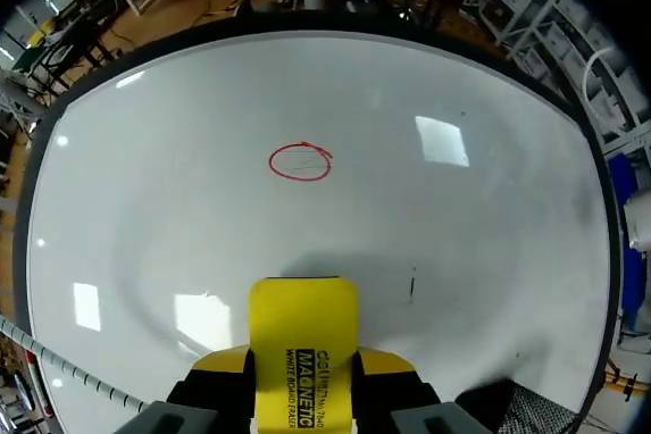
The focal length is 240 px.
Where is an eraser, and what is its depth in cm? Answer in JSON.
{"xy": [300, 322], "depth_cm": 9.7}
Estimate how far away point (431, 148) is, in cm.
15.0
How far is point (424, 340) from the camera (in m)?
0.137
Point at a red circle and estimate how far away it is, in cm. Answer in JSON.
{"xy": [300, 161], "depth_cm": 15.1}
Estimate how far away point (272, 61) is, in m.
0.162
